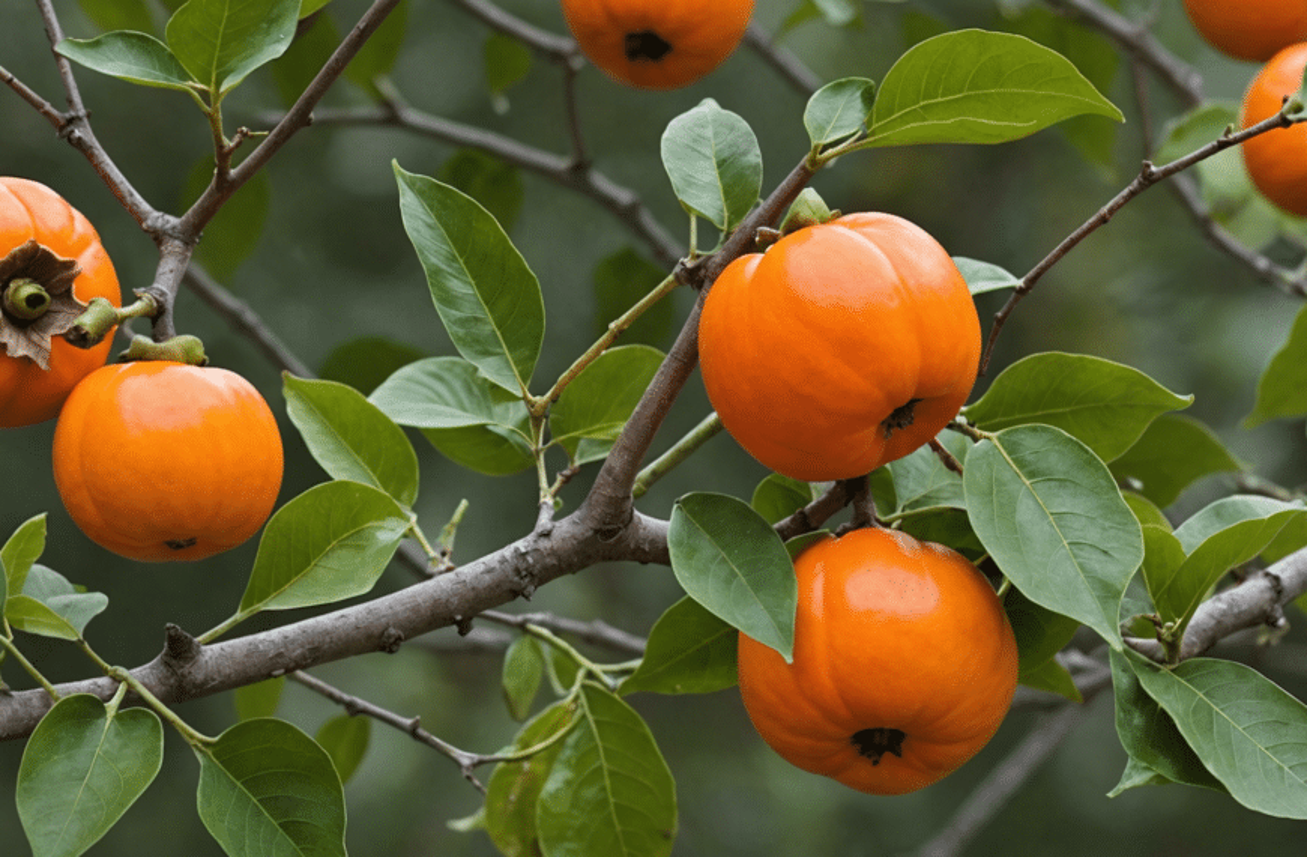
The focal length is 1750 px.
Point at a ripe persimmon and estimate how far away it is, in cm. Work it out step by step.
Pixel: (884, 665)
Opposite edges: (775, 749), (986, 581)
Size in the image = √((986 − 775)² + (749 − 581)²) = 270 px
True size ≈ 6.7 cm
Distance = focal length × true size / size in the image = 1750 × 6.7 / 270 = 43.4 cm
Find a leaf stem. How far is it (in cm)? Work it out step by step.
Pixel: (603, 345)
Opposite edges: (532, 412), (675, 277)
Size in the image = √((675 − 532)² + (412 − 277)²) = 197 px
True size ≈ 5.2 cm
Distance = focal length × true size / size in the image = 1750 × 5.2 / 197 = 46.2 cm
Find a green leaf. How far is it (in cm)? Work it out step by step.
Pixel: (980, 90)
Opposite edges: (878, 99), (1091, 84)
Size in the image = √((1091 − 878)² + (99 − 84)²) = 214 px
True size ≈ 5.2 cm
Distance = focal length × true size / size in the image = 1750 × 5.2 / 214 = 42.5 cm
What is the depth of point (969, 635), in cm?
42.7
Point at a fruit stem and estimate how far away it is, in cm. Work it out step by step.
Pixel: (107, 319)
Opposite edges: (63, 337), (156, 301)
Size in the image = √((156 − 63)² + (337 − 301)²) = 100 px
True size ≈ 2.6 cm
Distance = focal length × true size / size in the image = 1750 × 2.6 / 100 = 45.5 cm
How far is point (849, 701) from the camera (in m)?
0.427
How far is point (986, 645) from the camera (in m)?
0.431
